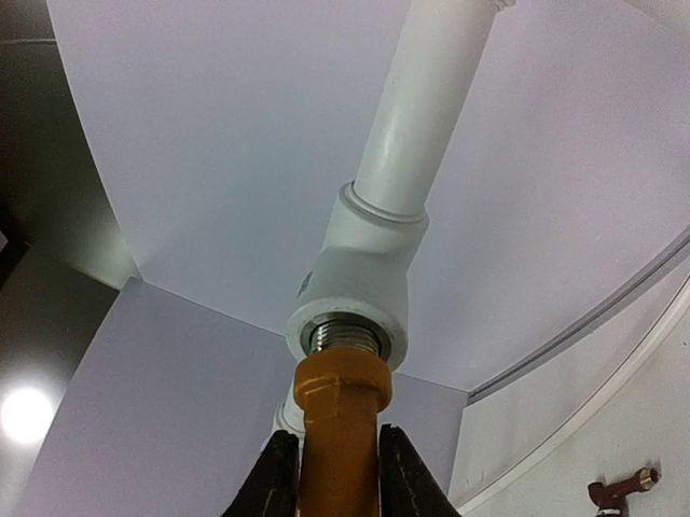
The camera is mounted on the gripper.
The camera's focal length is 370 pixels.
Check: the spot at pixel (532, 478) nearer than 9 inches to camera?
No
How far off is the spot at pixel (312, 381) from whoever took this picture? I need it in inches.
3.8
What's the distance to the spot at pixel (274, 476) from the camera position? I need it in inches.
2.7
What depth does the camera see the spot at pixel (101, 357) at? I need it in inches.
31.6
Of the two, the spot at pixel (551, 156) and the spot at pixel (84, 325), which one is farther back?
spot at pixel (84, 325)
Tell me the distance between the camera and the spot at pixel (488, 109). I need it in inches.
13.3
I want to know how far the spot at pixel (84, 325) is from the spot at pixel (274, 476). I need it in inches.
58.8
